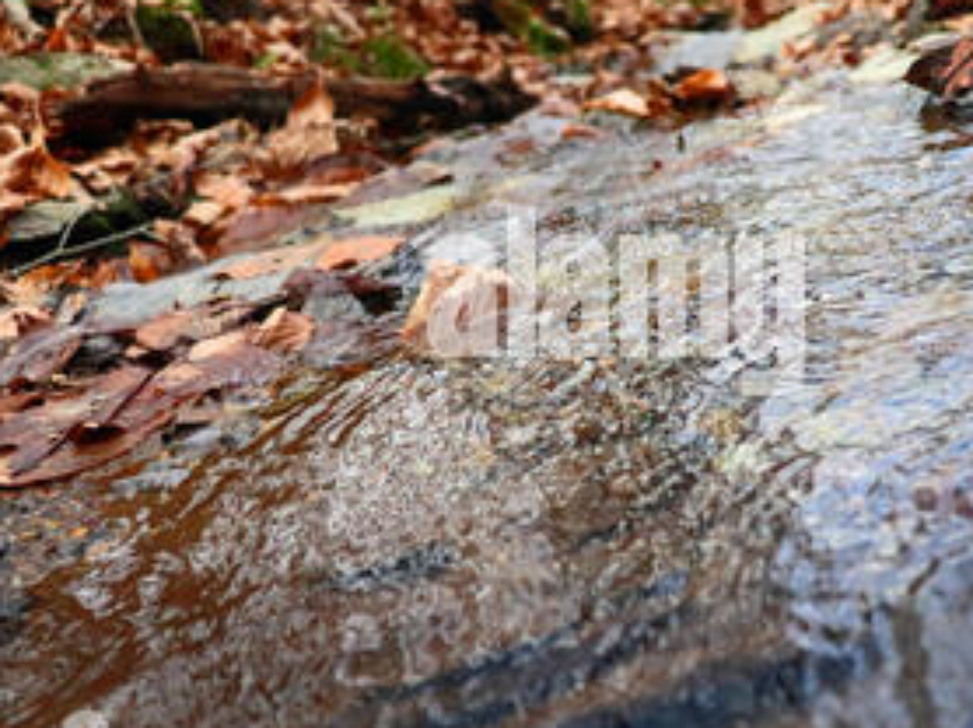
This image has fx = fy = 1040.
The depth of the fallen log at (278, 99) is 1.493 m.
Measured from the camera, pixel (596, 687) is 0.405 m away.
Pixel (936, 614) sits 0.393 m from the camera.
The straight-line distance between pixel (936, 614) and the fallen log at (278, 99) is 1.335 m.
